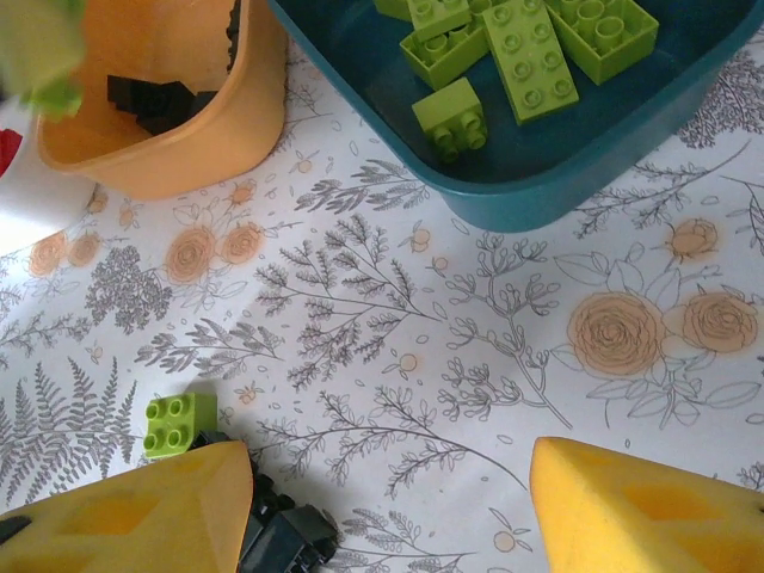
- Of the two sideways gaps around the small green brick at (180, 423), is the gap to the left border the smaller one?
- yes
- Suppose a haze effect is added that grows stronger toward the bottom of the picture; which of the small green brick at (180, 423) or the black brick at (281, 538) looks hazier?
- the black brick
